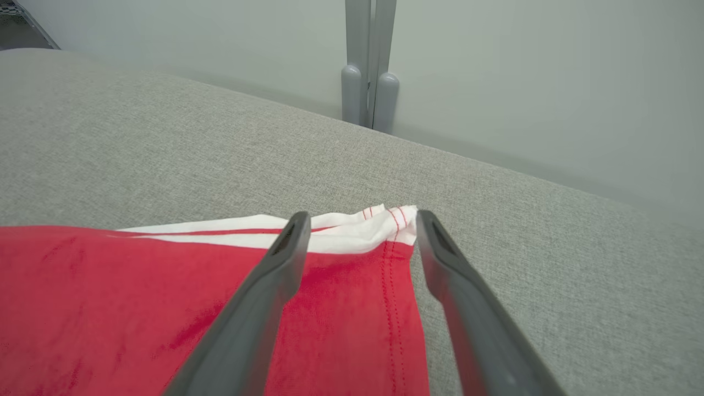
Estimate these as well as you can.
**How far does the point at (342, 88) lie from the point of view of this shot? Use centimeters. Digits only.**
53.2

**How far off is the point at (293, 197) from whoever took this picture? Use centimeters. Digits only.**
19.6

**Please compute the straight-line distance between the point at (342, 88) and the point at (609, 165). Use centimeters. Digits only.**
49.8

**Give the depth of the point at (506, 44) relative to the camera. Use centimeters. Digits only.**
37.1

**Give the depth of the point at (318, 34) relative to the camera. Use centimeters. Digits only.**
46.7

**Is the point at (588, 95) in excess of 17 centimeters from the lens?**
Yes

